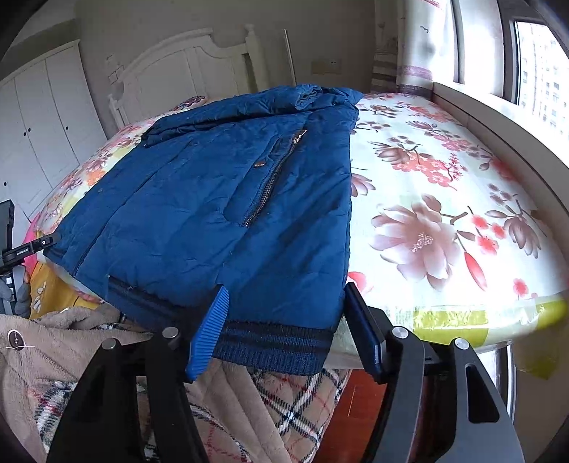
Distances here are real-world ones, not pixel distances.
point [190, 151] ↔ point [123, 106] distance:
202.0 centimeters.
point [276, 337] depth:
10.2 centimeters.
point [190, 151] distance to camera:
29.0 centimeters.
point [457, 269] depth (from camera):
11.8 centimeters.
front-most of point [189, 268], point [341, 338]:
Point [341, 338].
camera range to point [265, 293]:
11.9 centimeters.
